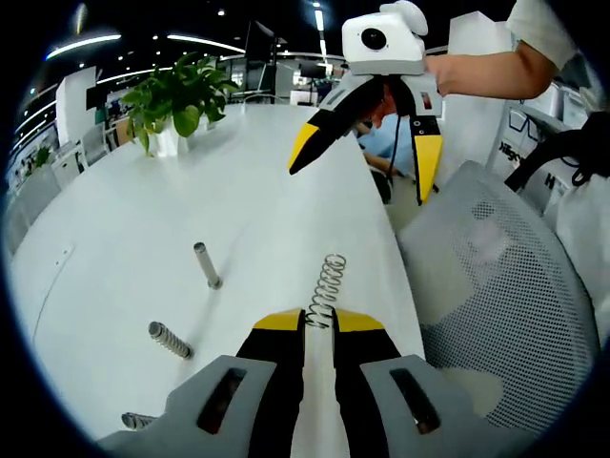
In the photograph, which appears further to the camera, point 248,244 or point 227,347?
point 248,244

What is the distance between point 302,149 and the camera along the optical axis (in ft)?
0.56

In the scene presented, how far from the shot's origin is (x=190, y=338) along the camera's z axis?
0.14 meters

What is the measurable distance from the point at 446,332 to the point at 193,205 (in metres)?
0.40

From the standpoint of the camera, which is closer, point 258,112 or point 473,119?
point 258,112

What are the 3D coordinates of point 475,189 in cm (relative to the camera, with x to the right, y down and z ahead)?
(19.5, -4.1, 18.6)

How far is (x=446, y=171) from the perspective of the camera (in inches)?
83.09

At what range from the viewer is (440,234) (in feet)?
0.73

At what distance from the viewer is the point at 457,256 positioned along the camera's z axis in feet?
0.63

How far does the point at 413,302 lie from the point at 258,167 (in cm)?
38.9

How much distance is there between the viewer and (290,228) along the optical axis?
0.28 m

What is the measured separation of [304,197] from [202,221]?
17.2 centimetres

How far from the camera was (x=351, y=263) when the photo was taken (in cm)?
23.9

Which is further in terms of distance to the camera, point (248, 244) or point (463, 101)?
point (463, 101)

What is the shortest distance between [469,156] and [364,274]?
232.2 cm

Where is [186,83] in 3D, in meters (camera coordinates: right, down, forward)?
(-0.305, -0.333, 0.322)

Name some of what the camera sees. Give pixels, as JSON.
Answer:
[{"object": "spring", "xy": [328, 284]}]

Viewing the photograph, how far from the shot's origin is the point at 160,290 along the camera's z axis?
170mm
